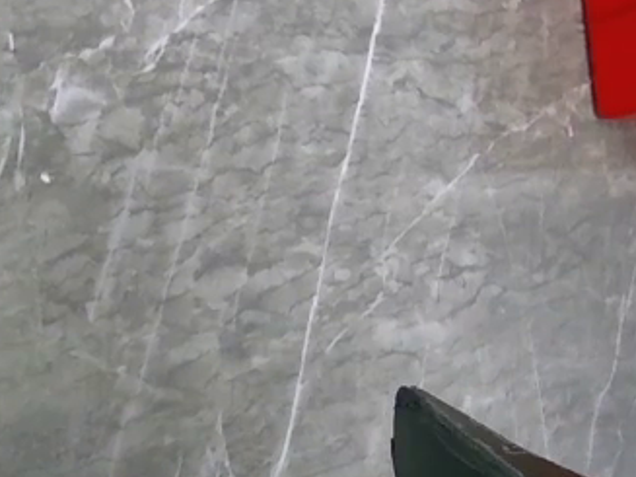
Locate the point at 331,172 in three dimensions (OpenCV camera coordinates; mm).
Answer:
(5, -32, 384)

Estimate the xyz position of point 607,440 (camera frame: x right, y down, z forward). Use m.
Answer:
(0.176, 0.125, 0.487)

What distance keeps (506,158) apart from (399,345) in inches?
5.29

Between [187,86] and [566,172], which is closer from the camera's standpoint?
[187,86]

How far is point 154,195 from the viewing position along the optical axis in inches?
12.83

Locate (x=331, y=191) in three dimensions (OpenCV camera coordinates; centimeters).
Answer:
(0.5, -2.2, 38.3)

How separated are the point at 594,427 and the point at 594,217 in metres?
0.129

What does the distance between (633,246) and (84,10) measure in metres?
0.375

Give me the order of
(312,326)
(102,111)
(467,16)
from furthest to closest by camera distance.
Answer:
(467,16), (312,326), (102,111)

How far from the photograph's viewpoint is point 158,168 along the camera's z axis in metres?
0.329

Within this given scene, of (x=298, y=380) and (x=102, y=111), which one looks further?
(x=298, y=380)

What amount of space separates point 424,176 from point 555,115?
116mm

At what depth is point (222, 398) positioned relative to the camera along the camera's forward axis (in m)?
0.333

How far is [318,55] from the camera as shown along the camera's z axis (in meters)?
0.388

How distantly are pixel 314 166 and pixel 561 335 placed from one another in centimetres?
19.6

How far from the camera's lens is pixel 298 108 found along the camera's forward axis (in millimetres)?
377

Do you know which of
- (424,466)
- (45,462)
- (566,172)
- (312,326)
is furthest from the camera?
(566,172)

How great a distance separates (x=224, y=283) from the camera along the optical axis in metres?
0.341

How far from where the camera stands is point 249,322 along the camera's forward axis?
34.6 cm

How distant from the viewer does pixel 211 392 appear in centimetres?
33.0

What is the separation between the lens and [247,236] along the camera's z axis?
35.1 cm

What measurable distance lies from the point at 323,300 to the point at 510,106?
177mm

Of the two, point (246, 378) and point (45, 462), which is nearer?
point (45, 462)
